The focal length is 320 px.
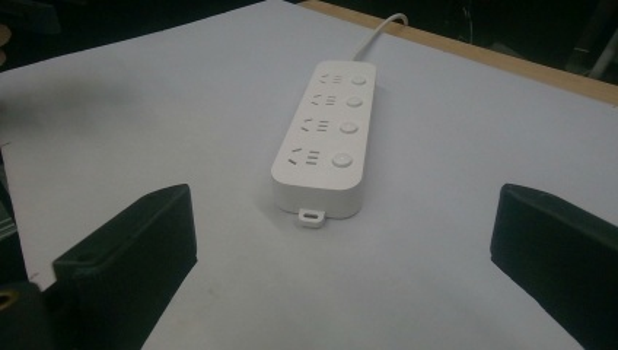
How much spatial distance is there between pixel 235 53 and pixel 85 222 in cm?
31.9

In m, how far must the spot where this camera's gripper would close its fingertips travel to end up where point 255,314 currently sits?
0.113

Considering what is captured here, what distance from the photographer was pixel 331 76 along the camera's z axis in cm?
33.5

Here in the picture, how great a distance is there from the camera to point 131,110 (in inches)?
14.15

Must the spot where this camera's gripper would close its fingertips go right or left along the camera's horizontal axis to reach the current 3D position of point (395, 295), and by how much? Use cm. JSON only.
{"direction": "right", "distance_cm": 4.4}

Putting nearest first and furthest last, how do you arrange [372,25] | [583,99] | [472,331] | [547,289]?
1. [547,289]
2. [472,331]
3. [583,99]
4. [372,25]

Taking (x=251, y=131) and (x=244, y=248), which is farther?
(x=251, y=131)

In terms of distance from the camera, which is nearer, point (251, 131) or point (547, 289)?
point (547, 289)

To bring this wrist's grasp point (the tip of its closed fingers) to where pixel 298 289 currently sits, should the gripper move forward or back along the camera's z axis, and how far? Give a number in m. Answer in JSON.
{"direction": "forward", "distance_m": 0.085}

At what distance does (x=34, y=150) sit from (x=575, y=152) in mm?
511

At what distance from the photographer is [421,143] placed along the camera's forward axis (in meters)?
0.300

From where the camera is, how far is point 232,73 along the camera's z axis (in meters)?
0.419

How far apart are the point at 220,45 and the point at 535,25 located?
196.7cm

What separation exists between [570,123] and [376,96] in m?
0.196

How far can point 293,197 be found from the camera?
227 millimetres

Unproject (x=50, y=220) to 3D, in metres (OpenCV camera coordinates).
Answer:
(-0.199, 0.036, 0.242)

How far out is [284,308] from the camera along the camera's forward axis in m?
0.189

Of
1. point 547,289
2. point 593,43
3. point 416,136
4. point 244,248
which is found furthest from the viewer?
point 593,43

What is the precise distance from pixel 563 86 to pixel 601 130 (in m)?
0.103

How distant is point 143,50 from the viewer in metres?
0.485

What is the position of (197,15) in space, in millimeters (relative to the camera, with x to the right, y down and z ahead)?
(-214, -307, 608)

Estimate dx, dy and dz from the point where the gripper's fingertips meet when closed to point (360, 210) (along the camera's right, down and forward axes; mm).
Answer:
(31, 21, 129)

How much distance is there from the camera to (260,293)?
0.643ft

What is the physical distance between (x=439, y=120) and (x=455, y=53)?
0.722 ft

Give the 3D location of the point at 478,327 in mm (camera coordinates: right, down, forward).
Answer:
(96, 86, 178)

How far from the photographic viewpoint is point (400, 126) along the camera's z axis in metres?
0.320

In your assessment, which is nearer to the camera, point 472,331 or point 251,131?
point 472,331
